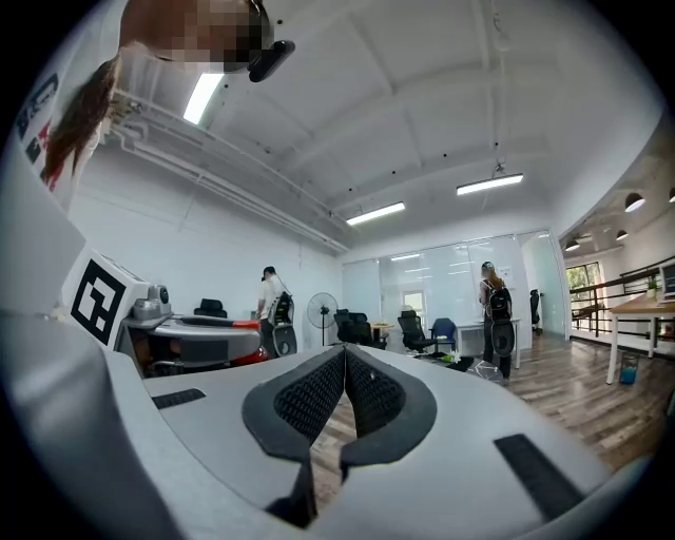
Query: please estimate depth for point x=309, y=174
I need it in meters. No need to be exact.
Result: 3.1 m
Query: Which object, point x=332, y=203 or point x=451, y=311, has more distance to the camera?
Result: point x=332, y=203
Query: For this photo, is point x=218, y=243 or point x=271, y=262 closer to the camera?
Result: point x=218, y=243
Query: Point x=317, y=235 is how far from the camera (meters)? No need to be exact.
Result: 3.6 m
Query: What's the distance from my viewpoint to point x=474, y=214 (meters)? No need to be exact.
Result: 2.9 m
